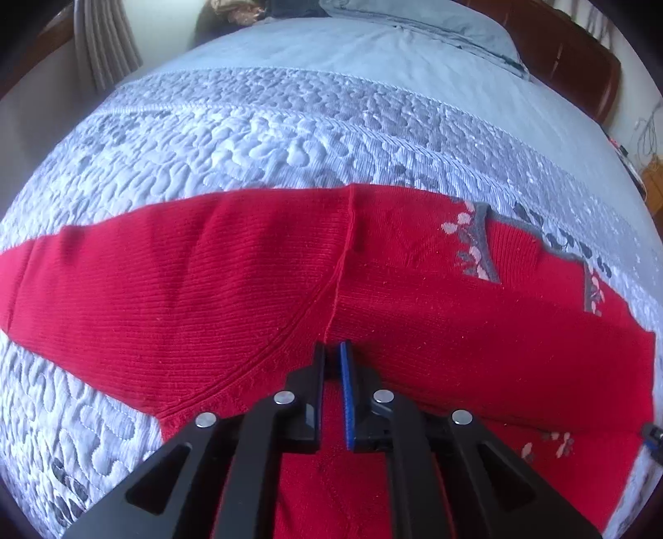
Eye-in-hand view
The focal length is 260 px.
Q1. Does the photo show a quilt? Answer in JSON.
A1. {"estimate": true}

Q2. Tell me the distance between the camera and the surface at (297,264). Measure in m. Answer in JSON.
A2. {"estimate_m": 0.144}

